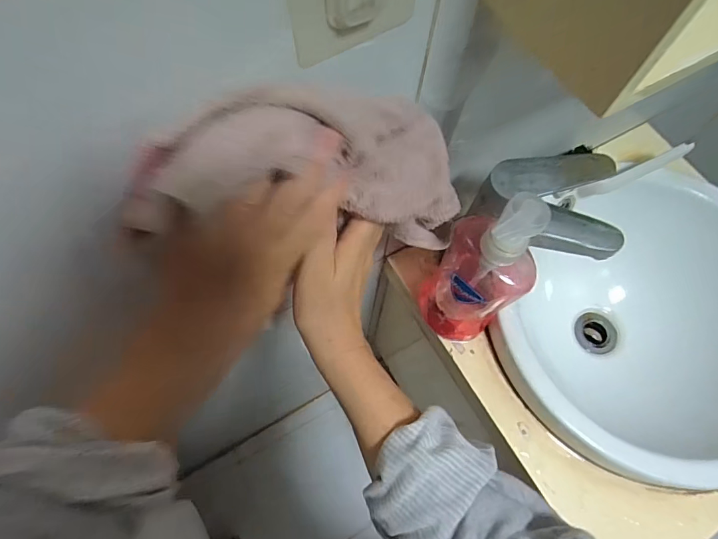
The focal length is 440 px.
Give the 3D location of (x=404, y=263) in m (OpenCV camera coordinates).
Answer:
(0.057, -0.007, 0.549)

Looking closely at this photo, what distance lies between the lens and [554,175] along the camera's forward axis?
1.215 ft

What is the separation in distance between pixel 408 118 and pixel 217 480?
1.213 metres

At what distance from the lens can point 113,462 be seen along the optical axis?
20.6 centimetres

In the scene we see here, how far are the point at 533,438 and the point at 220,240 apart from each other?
399mm

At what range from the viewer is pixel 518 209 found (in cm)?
30.9

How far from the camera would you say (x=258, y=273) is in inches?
10.72

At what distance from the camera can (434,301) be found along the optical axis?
0.472 metres

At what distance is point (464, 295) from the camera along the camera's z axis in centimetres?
41.2

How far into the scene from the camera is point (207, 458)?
119.1cm

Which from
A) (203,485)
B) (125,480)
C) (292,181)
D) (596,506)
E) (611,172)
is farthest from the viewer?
(203,485)

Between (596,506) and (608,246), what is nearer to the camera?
(608,246)

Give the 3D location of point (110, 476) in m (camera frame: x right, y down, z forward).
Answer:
(-0.116, 0.097, 0.204)

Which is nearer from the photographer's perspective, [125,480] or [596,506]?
[125,480]

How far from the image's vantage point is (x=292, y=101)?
0.224m

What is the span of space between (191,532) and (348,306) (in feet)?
2.332

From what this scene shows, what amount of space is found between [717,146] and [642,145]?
2.096ft

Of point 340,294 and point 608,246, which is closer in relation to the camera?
point 340,294

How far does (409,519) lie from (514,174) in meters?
0.280

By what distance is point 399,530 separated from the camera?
11.06 inches

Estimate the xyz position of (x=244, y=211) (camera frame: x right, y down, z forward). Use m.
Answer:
(-0.068, -0.034, 0.258)

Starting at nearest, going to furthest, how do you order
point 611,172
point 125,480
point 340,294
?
point 125,480
point 340,294
point 611,172
